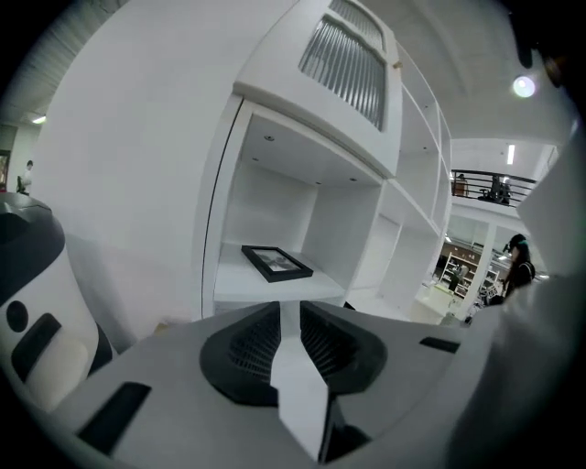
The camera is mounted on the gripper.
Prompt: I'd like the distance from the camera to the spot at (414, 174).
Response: Approximately 46.5 centimeters.

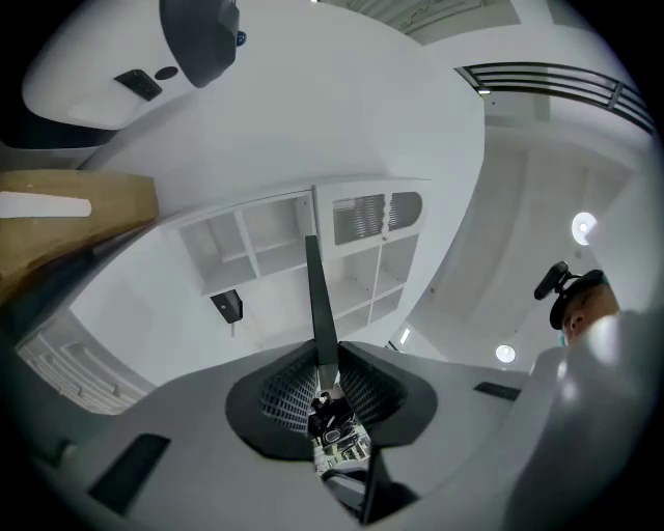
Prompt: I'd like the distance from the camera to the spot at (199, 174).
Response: Approximately 46.0 centimeters.

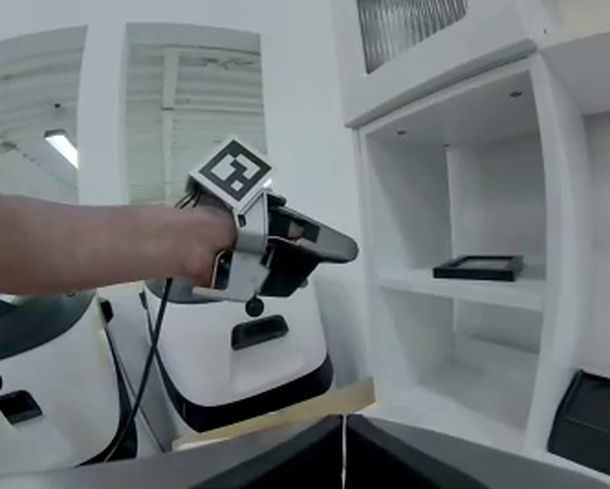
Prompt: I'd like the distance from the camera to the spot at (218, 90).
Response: Approximately 248.7 centimeters.

